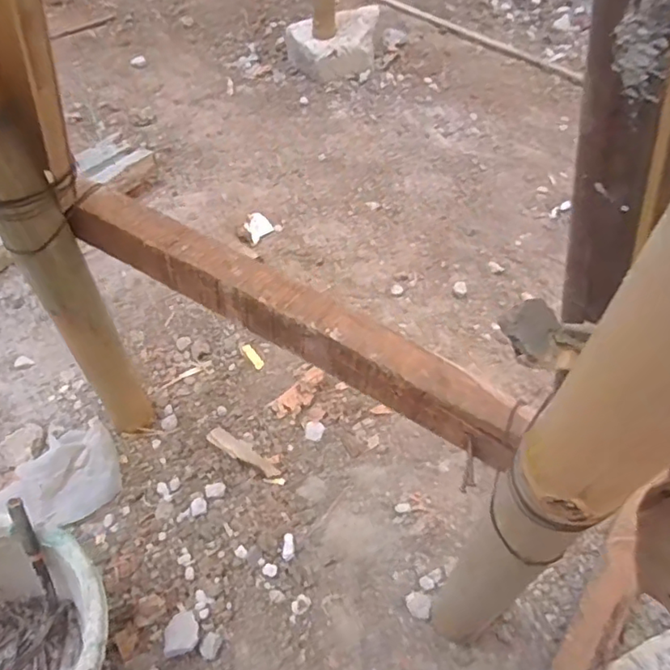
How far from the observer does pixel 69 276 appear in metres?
0.57

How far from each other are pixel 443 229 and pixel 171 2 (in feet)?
4.21

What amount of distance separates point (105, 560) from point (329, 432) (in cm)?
35.7

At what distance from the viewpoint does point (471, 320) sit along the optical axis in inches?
41.15

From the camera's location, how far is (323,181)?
49.70 inches

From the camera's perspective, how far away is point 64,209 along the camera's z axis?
514 millimetres

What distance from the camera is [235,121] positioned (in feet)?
4.58

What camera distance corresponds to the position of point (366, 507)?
83.0 cm

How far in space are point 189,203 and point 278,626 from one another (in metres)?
0.81

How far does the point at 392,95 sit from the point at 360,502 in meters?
1.09

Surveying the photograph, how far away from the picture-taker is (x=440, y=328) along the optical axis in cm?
103.4

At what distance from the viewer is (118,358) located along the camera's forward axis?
70.0 centimetres

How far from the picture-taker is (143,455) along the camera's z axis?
2.803 feet

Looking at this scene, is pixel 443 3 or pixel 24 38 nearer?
pixel 24 38

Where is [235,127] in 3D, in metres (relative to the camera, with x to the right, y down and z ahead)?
(-0.238, -0.498, 1.385)

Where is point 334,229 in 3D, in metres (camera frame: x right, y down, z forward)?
(-0.001, -0.214, 1.172)

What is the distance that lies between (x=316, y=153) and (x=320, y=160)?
1.12 inches

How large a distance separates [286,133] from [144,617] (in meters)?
1.07

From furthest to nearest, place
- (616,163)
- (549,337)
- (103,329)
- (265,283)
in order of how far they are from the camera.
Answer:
(103,329), (265,283), (549,337), (616,163)

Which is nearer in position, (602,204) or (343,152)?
(602,204)

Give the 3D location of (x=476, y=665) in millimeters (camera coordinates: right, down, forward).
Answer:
(176, 413, 721)

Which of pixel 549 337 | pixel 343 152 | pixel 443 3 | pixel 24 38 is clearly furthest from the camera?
pixel 443 3

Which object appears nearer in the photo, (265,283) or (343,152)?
(265,283)
